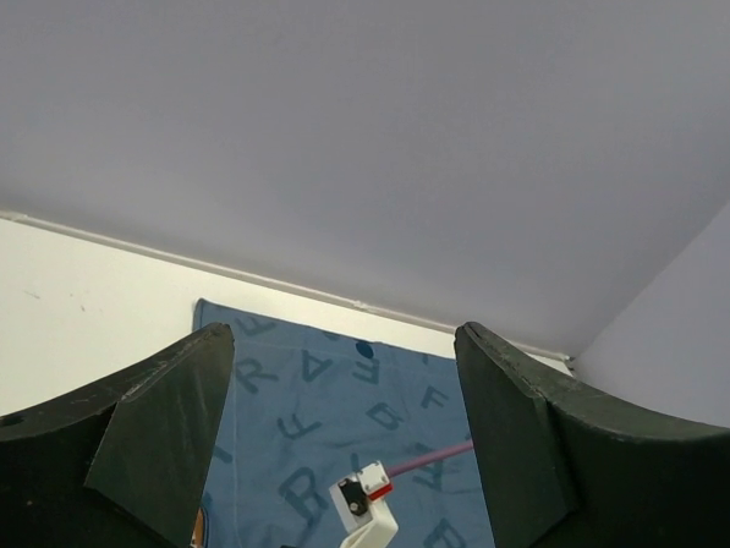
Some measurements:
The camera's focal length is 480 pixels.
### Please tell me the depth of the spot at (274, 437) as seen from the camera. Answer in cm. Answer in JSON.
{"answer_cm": 54.9}

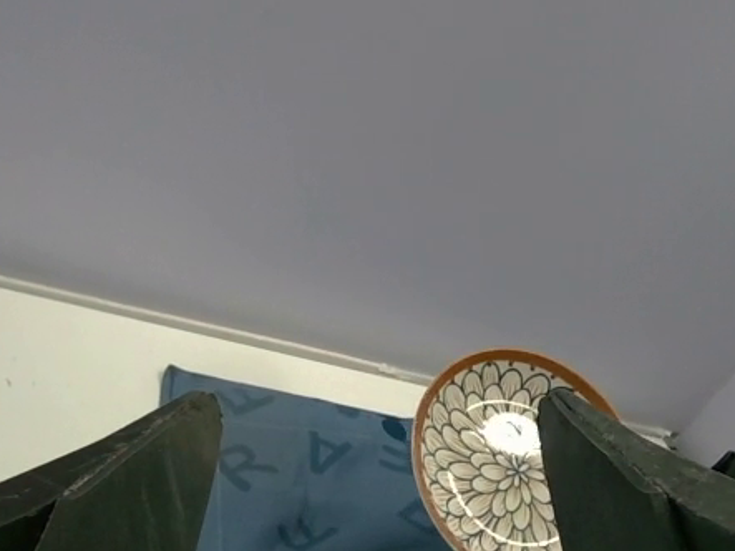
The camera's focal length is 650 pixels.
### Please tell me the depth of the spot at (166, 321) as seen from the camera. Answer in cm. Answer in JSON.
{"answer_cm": 74.8}

